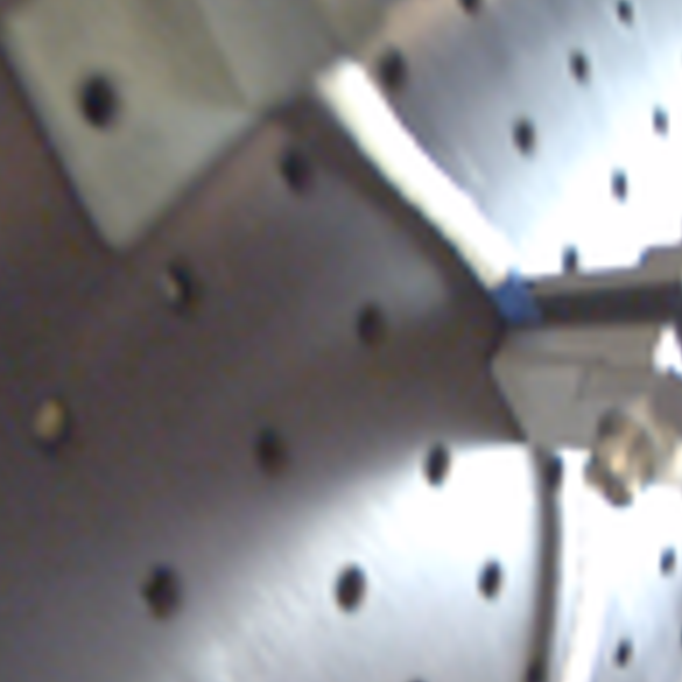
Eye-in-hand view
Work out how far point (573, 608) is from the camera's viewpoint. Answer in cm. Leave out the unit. 16.4
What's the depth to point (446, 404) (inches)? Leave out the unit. 5.5
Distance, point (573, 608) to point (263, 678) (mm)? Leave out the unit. 81
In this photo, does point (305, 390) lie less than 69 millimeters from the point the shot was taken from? No.
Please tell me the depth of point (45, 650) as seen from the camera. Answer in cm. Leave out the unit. 9.8
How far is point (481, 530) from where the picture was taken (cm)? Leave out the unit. 14.6
